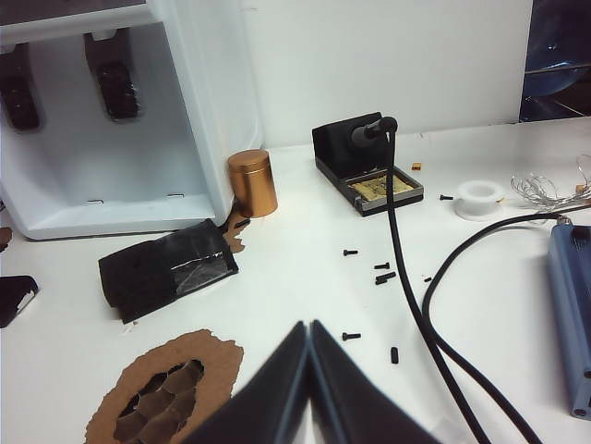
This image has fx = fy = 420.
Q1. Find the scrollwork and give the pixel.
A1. not in view

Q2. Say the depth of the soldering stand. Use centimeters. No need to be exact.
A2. 51

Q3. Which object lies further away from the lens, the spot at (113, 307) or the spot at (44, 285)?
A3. spot at (44, 285)

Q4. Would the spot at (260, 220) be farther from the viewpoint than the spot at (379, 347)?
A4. yep

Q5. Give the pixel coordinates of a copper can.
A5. (251, 181)

